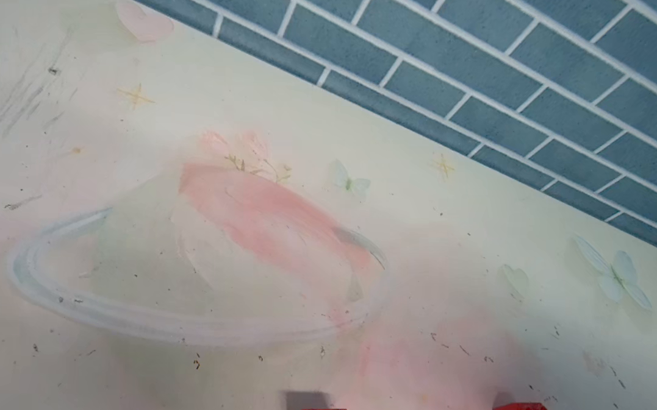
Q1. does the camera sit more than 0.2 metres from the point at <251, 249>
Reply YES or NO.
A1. YES

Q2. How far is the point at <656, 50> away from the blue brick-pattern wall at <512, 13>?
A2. 0.145 metres

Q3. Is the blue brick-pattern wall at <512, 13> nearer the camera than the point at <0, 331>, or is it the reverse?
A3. The point at <0, 331>

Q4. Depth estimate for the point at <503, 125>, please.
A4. 0.531 metres

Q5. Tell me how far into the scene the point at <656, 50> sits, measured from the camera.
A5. 0.473 metres

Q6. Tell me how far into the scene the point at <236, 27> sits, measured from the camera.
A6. 0.440 metres

